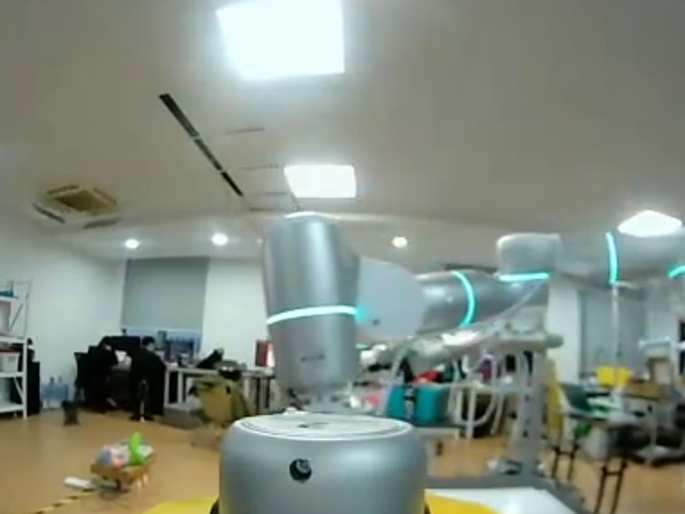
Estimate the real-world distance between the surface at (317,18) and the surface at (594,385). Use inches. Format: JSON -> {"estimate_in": 195.7}
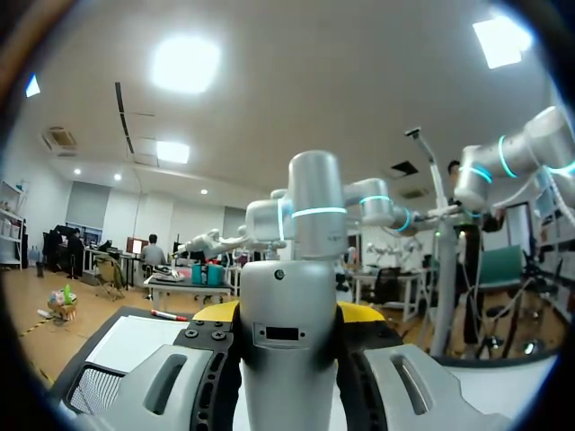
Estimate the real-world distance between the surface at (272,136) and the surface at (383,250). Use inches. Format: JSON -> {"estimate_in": 118.1}
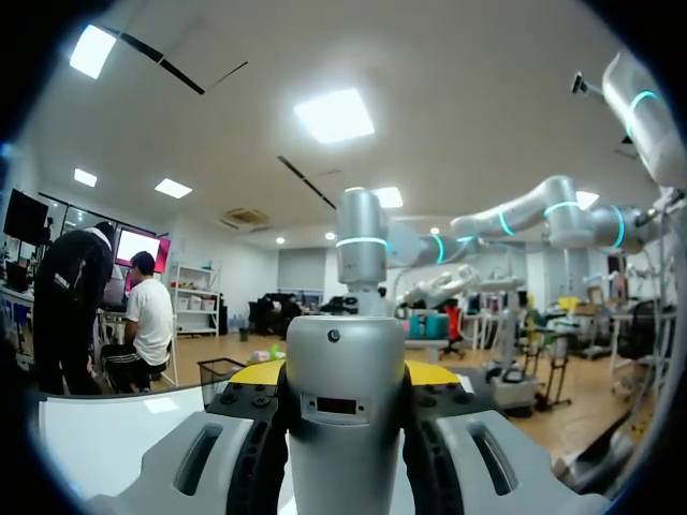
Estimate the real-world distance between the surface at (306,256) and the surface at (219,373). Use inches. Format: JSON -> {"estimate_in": 226.7}
